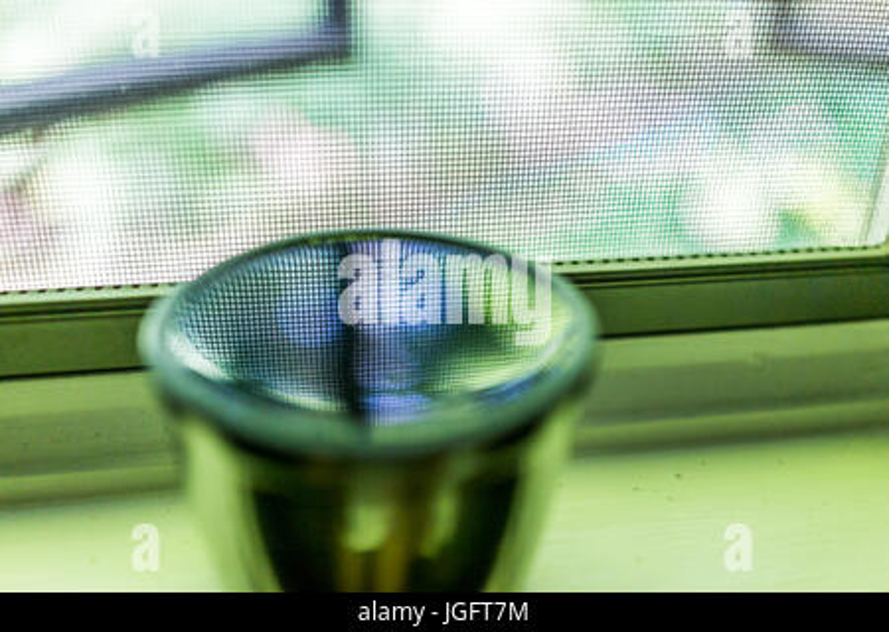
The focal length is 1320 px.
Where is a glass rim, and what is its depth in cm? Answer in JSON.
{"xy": [340, 427], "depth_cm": 18.8}
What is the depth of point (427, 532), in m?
0.202
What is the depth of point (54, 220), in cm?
28.0
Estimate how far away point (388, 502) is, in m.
0.194
